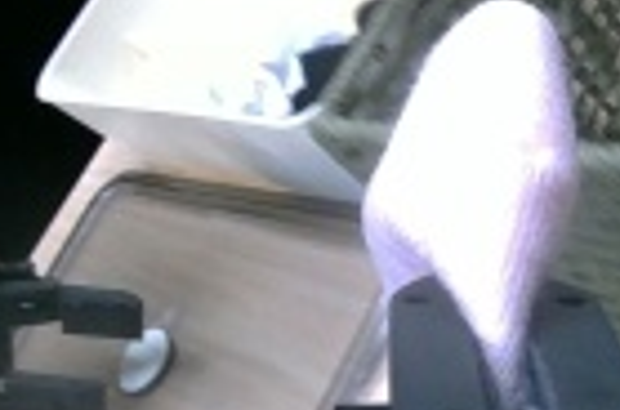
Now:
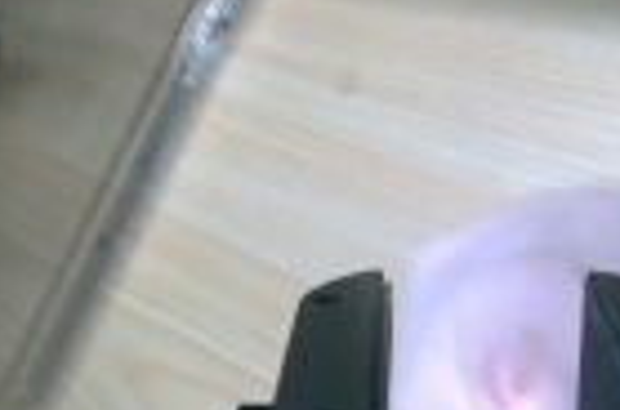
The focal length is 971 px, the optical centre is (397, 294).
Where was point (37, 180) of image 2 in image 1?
out of view
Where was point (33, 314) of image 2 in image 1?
out of view
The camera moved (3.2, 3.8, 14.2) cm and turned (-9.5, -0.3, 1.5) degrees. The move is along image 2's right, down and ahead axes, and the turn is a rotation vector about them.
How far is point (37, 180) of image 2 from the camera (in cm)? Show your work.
In image 1: out of view, so can't triangulate
Estimated depth ≈ 28.3 cm
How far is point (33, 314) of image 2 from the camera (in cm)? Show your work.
In image 1: out of view, so can't triangulate
Estimated depth ≈ 25.9 cm
